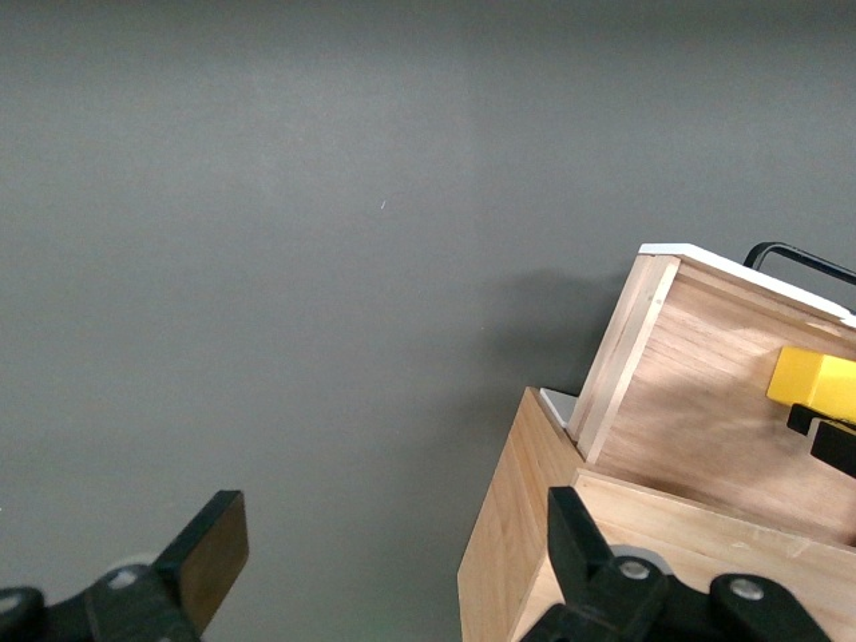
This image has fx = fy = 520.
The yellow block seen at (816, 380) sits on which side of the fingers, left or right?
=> right
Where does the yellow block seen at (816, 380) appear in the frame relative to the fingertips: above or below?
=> above
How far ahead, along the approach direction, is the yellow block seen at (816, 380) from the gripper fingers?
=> ~261 millimeters
